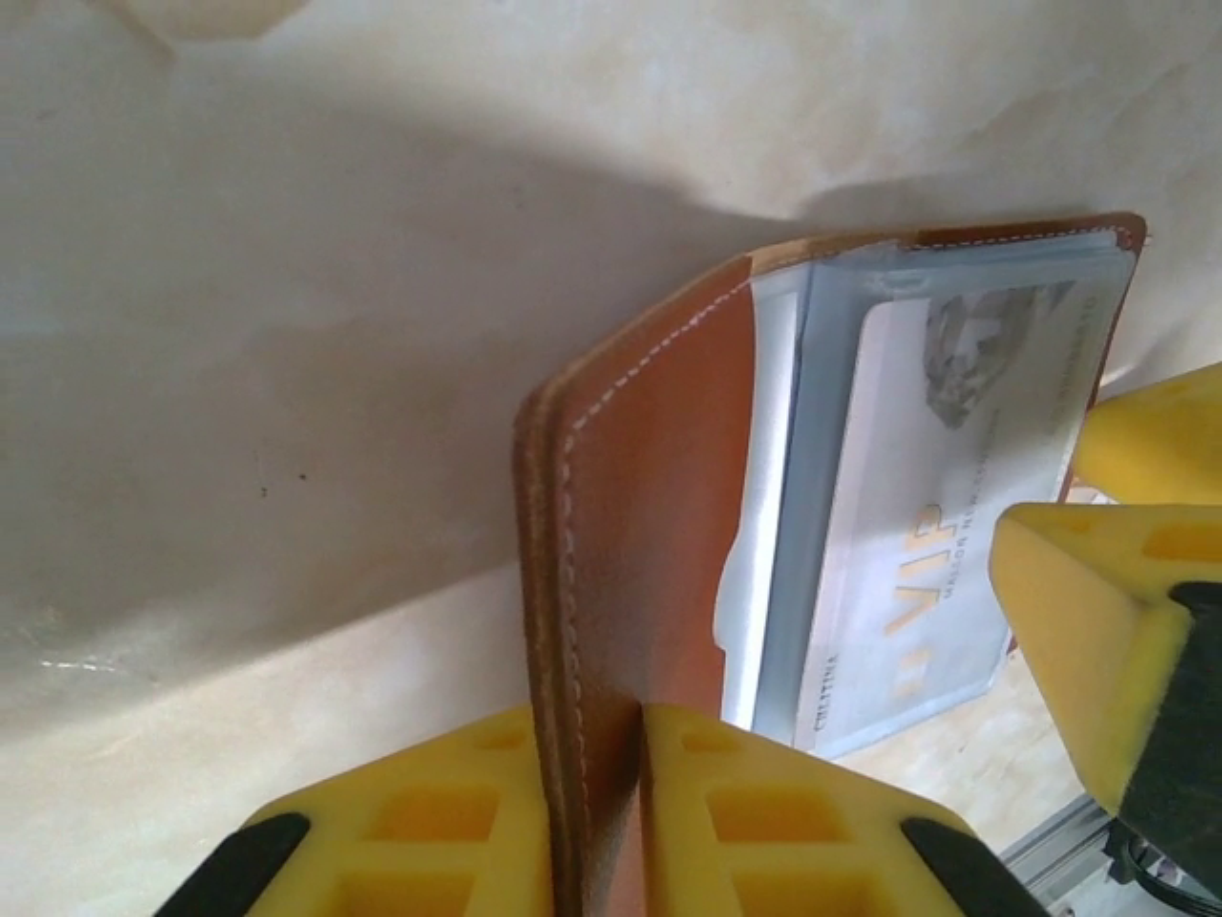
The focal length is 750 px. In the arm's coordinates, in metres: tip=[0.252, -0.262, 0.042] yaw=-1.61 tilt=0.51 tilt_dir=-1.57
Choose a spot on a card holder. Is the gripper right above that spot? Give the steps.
Card holder: pixel (634, 447)
Going straight down, the gripper lands at: (512, 616)
Gap right in the image ≈ 0.005 m
Gap up in the image ≈ 0.038 m
Image right, in the arm's axes = (cos(yaw), sin(yaw)) = (cos(-1.61), sin(-1.61)) = (-0.039, -0.999)
Image up, in the arm's axes = (-sin(yaw), cos(yaw)) = (0.999, -0.039)
Move = gap right × image right + gap up × image up = 0.005 × (-0.039, -0.999) + 0.038 × (0.999, -0.039) = (0.038, -0.006) m
Target = tip + move = (0.252, -0.262) + (0.038, -0.006) = (0.290, -0.268) m
Distance to move = √(0.038² + (-0.006)²) = 0.038 m
Lined up (within 0.02 m)? 0.038 ≥ 0.02, so no
